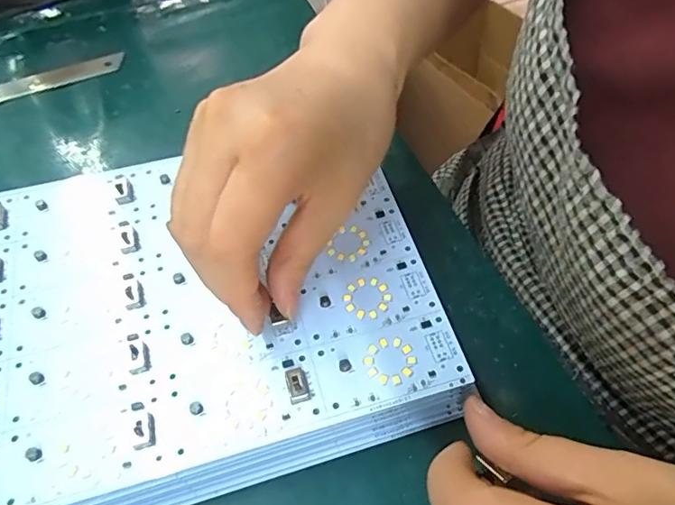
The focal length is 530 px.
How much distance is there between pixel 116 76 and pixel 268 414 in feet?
0.953

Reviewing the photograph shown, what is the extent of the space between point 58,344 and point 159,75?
0.222 metres

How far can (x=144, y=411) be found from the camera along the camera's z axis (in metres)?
0.209

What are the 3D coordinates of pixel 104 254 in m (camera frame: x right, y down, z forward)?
(-0.108, 0.002, 0.257)

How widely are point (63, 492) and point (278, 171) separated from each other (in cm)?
13.9

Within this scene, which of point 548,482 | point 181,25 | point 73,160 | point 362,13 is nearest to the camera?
point 548,482

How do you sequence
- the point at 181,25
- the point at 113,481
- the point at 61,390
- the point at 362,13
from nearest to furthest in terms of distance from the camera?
the point at 113,481 < the point at 61,390 < the point at 362,13 < the point at 181,25

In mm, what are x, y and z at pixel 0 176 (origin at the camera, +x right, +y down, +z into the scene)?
(-202, -44, 339)

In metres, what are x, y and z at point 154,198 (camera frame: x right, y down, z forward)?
(-0.091, -0.026, 0.277)

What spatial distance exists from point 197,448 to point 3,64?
1.122ft

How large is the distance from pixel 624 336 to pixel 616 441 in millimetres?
97

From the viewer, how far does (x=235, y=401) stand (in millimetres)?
209

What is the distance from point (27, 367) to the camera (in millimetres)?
225

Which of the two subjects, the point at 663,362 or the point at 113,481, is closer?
the point at 663,362

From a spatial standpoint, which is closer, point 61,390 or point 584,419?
point 61,390

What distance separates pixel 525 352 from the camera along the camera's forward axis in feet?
0.817

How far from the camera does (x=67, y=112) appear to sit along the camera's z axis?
37.0cm

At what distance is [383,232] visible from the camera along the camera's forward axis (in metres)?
0.255

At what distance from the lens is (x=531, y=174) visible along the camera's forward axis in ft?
0.703

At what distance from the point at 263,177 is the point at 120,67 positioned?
27.1 centimetres

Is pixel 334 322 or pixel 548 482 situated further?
pixel 334 322

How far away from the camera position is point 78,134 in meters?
0.356

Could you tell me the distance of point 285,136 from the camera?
0.179m
